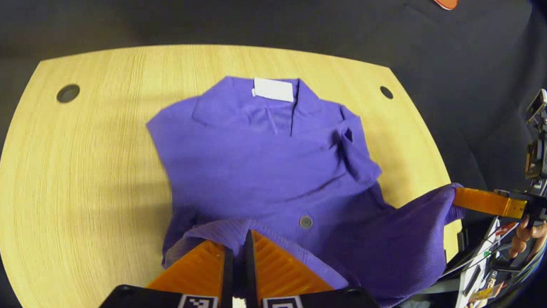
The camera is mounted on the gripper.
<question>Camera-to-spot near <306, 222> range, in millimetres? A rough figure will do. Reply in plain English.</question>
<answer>Estimated at 344 millimeters.</answer>
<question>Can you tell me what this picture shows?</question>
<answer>A purple shirt lies partly folded on a light wooden tabletop, with an orange-fingered gripper at the bottom edge and another orange-tipped gripper holding the fabric on the right.</answer>
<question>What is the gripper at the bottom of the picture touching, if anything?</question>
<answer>Its orange fingers appear to be touching the lower part of the purple shirt.</answer>
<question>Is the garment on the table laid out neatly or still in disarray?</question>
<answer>Partly folded, with the lower part bunched up</answer>
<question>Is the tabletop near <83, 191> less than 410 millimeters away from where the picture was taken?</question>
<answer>Yes</answer>
